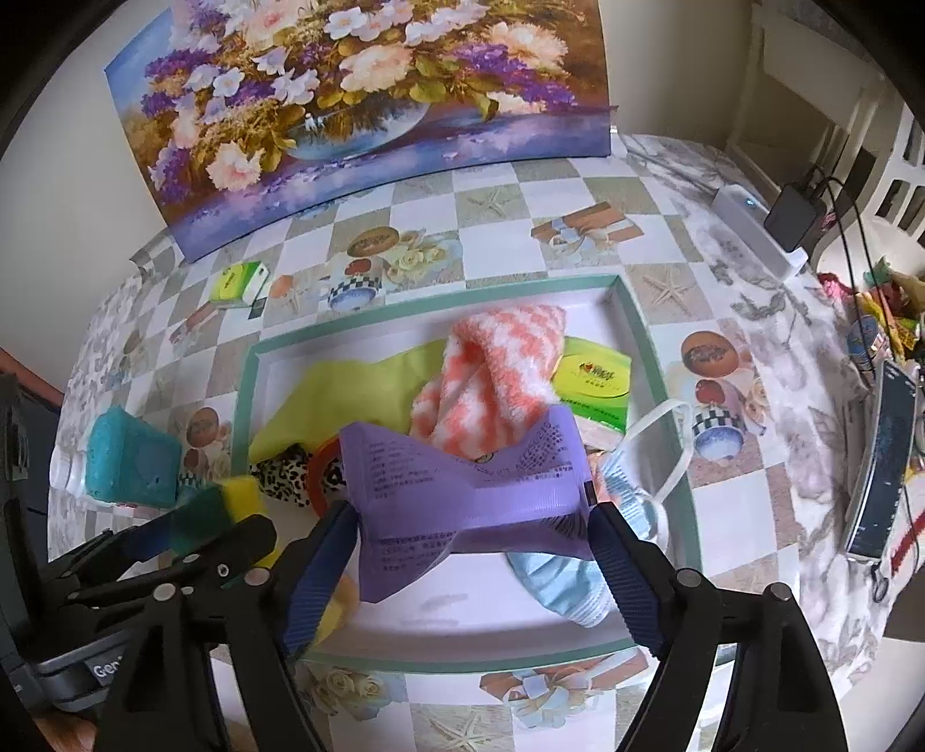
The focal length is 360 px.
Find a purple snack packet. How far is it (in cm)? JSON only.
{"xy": [425, 505], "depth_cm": 10.1}
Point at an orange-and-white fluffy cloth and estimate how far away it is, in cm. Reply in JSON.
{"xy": [470, 413], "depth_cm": 17.3}
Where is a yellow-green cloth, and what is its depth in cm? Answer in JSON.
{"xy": [339, 393], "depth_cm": 22.2}
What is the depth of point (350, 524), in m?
0.104
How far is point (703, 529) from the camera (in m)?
0.183
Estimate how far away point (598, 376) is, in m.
0.192
